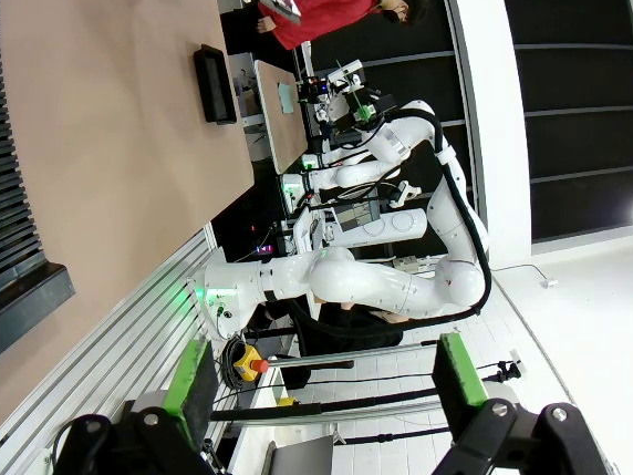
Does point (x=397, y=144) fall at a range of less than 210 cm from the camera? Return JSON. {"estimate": true}
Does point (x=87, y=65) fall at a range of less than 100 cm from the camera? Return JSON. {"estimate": true}
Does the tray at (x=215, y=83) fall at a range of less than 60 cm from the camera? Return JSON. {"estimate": false}
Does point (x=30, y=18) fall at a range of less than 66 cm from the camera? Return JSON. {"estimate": true}
